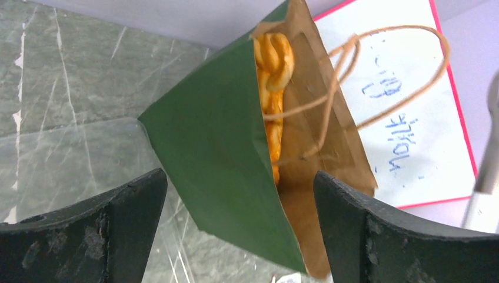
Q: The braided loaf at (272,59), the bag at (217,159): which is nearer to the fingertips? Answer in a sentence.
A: Closest is the bag.
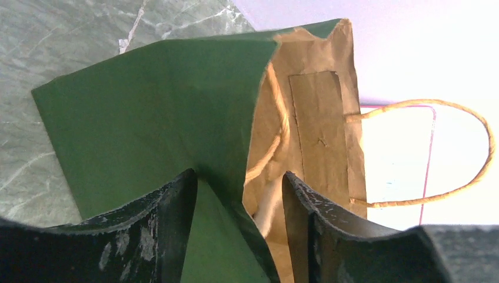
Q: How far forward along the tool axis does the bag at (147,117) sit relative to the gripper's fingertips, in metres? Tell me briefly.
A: Approximately 0.03m.
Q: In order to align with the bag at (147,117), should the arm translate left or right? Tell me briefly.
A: Left.
